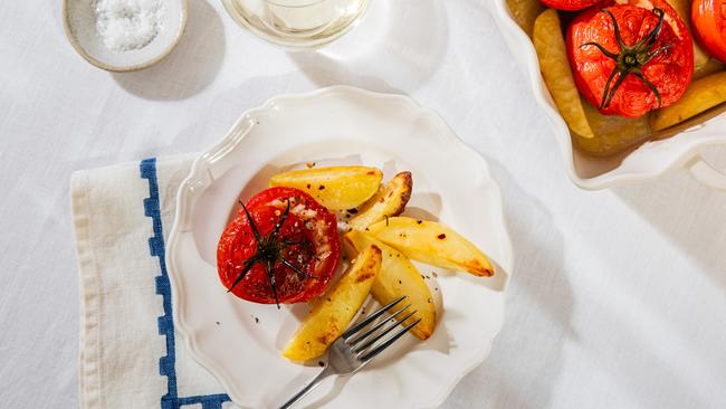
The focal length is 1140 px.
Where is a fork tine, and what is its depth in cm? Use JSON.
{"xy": [382, 334], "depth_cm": 74.6}
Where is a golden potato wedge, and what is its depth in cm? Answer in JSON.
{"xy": [559, 72], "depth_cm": 70.5}
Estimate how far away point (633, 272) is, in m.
0.794
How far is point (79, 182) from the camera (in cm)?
78.4
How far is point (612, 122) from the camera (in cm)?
72.8
